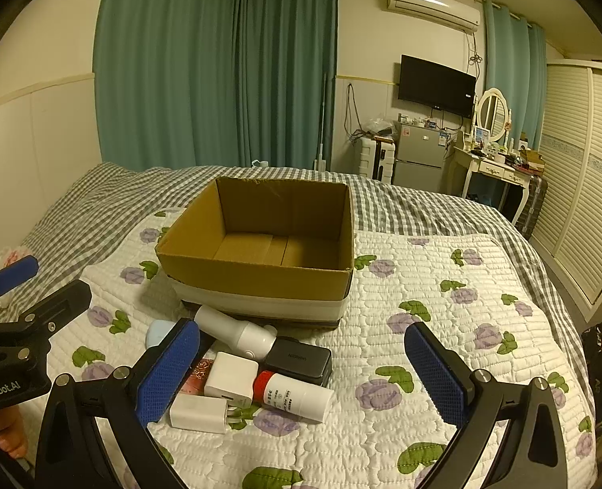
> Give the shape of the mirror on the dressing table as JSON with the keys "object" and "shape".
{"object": "mirror", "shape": "oval"}
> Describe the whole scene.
A bedroom is seen from above a bed, where a cardboard box and a cluster of small, mostly white items rest on a quilted floral cover. Black gripper jaws with blue pads reach in at the front. Behind the bed are green curtains, a wall-mounted TV, a small fridge, a dressing table and a louvered wardrobe.
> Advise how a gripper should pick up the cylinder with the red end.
Close the jaws gently across its rounded sides, near the middle, so that it doesn't roll or get squeezed.
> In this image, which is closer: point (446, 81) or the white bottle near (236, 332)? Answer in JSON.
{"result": "white bottle near (236, 332)"}
